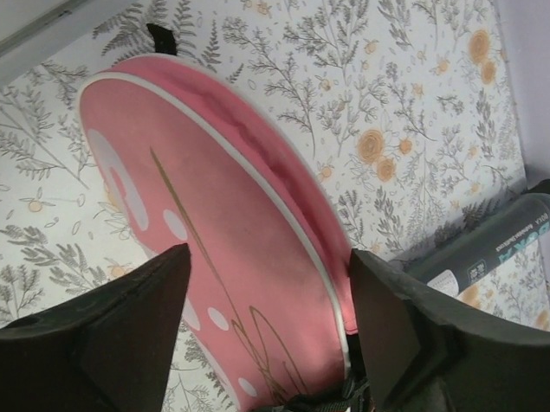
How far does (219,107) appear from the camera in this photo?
133 millimetres

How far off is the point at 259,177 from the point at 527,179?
65.8cm

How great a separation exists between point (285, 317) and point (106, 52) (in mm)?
256

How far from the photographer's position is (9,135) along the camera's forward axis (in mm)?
277

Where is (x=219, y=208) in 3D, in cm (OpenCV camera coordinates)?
(-2.2, 0.1, 14.6)

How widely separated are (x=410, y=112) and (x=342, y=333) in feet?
1.240

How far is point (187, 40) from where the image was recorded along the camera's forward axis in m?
0.315

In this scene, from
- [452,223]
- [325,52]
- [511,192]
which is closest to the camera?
[325,52]

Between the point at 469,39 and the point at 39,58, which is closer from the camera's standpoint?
the point at 39,58

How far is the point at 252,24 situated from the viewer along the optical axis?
0.336 meters

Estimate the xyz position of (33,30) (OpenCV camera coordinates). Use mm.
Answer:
(-179, -130, 273)

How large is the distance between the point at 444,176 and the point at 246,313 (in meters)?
0.430

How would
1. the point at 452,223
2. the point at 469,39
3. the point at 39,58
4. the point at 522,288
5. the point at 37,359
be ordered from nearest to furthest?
the point at 37,359, the point at 39,58, the point at 469,39, the point at 452,223, the point at 522,288

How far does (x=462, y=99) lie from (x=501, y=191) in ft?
0.618

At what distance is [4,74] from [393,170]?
0.399 meters

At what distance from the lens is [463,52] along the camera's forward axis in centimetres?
46.4

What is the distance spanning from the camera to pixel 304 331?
14.7 cm

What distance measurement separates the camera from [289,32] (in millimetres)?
354

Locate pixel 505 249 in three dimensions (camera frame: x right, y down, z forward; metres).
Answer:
(0.320, 0.061, 0.513)

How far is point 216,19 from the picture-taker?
321mm

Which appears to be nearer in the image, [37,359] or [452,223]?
[37,359]

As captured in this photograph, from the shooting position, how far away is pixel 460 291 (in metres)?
0.497

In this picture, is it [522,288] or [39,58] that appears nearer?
[39,58]
